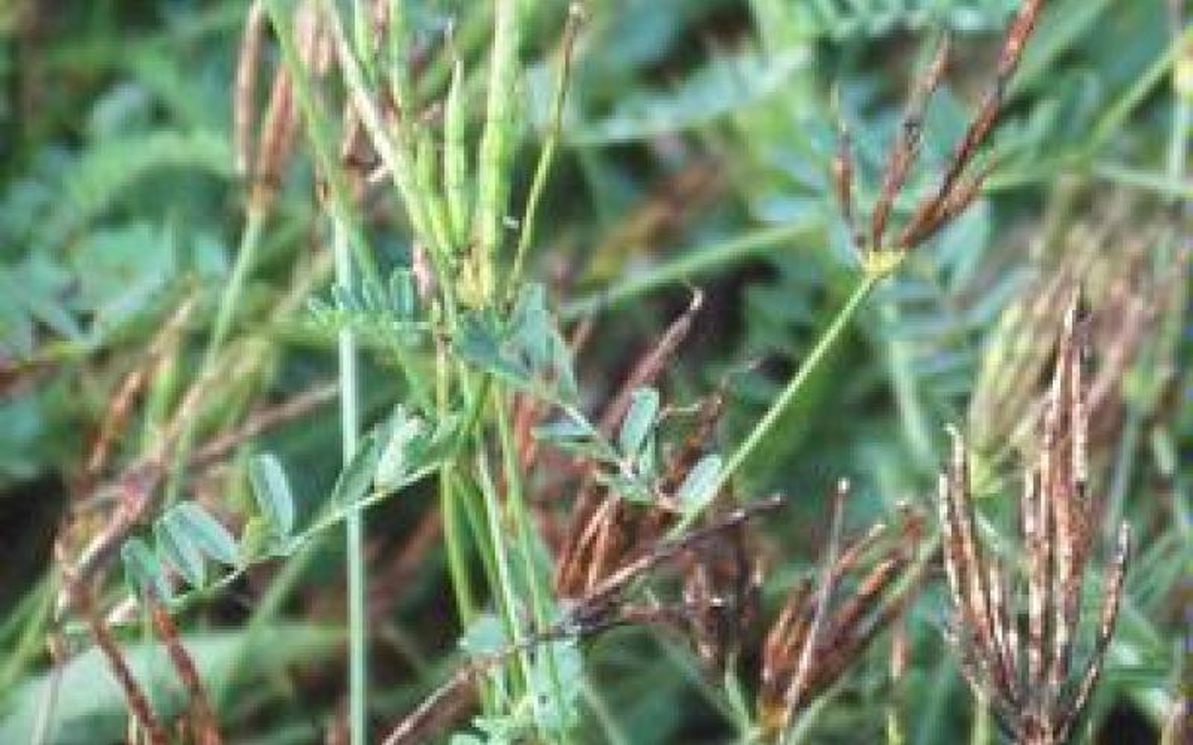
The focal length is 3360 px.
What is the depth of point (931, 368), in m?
0.50
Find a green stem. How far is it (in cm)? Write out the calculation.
Position in the image: (218, 340)
Opposite edges: (167, 504), (257, 212)
Apparent size = √((257 - 167)² + (504 - 212)²) = 306 px
Actual size ≈ 4.2 cm
Distance = focal length × actual size / apparent size = 3360 × 4.2 / 306 = 46.1 cm
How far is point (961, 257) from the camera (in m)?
0.50
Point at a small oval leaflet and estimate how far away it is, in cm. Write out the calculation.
Position in the image: (272, 493)
Opposite edges: (260, 455), (287, 537)
Apparent size = √((287 - 260)² + (537 - 455)²) = 86 px
Actual size ≈ 1.0 cm
Distance = focal length × actual size / apparent size = 3360 × 1.0 / 86 = 39.1 cm
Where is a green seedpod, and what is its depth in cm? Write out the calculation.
Position in the image: (457, 160)
Opposite edges: (455, 63), (458, 249)
Apparent size = √((458 - 455)² + (249 - 63)²) = 186 px
Actual size ≈ 2.0 cm
Distance = focal length × actual size / apparent size = 3360 × 2.0 / 186 = 36.1 cm
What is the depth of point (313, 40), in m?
0.46
